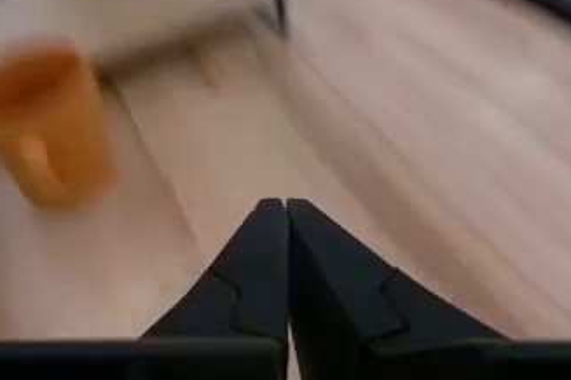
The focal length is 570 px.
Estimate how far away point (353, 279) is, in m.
0.072
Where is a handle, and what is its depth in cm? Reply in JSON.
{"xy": [35, 149], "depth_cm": 34.9}
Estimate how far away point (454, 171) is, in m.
0.404
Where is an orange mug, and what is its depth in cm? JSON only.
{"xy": [30, 95], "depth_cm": 41.7}
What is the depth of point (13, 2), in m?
0.585
